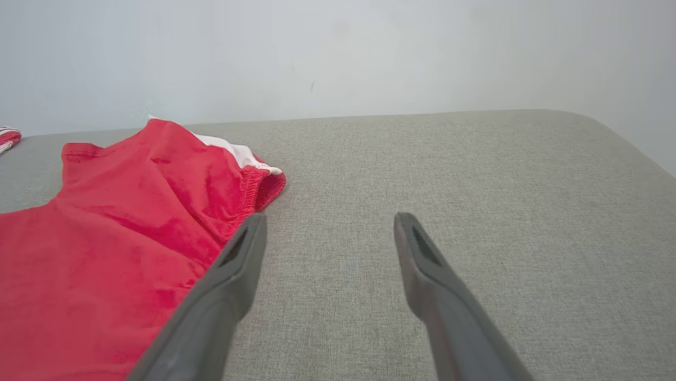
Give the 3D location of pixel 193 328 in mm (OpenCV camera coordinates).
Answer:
(-30, 29, 67)

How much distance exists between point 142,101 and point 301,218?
0.549 metres

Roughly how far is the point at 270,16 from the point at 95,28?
0.328 metres

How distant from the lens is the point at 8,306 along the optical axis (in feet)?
0.734

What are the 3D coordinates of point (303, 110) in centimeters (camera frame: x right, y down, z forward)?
(-6.8, -15.4, 61.7)

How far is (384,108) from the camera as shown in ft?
1.967

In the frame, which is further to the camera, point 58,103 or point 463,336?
point 58,103

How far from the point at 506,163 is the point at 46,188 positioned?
0.488m

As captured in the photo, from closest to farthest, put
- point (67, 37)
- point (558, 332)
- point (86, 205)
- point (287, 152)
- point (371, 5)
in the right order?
point (558, 332)
point (86, 205)
point (287, 152)
point (371, 5)
point (67, 37)

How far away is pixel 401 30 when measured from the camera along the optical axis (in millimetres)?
521

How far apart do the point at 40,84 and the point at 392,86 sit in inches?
27.93

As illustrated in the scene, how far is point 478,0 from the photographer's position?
1.600 ft

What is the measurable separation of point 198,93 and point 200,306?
0.629 metres

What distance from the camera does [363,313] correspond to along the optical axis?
20.4 centimetres

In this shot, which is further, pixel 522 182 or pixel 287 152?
pixel 287 152

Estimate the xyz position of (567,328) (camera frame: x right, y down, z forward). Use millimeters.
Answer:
(134, 81, 183)

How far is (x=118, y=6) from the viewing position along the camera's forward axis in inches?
21.06

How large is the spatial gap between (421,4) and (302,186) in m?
0.386

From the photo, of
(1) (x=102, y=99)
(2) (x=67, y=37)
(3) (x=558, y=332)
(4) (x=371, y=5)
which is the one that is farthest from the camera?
(1) (x=102, y=99)

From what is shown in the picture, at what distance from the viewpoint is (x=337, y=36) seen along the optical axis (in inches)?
21.09

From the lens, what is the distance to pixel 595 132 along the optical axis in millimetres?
382

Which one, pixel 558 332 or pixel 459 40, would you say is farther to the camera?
pixel 459 40

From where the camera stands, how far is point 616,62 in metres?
0.516
